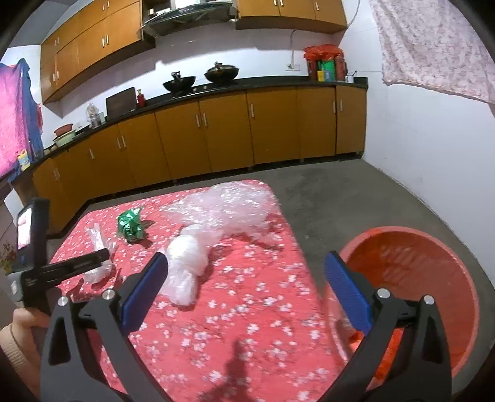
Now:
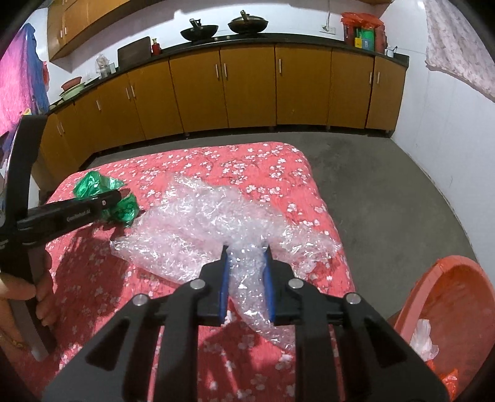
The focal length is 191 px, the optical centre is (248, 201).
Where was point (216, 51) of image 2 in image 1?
[195, 102]
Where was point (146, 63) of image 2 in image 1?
[134, 115]
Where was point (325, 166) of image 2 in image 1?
[301, 195]
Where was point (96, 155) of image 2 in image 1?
[90, 202]
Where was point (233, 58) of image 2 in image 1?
[211, 107]
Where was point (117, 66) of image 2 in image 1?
[105, 115]
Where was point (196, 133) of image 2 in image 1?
[183, 179]
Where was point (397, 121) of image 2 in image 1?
[365, 141]
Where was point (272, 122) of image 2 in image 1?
[250, 162]
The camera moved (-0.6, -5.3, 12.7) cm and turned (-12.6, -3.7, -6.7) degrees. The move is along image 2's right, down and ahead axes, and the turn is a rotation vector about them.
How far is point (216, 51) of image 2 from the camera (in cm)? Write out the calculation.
Match in image 1: (195, 102)
Lens distortion: too large to triangulate
Depth ≈ 95.1 cm
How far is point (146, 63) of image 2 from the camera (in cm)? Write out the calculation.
Match in image 1: (134, 115)
Lens distortion: too large to triangulate
Depth ≈ 94.3 cm
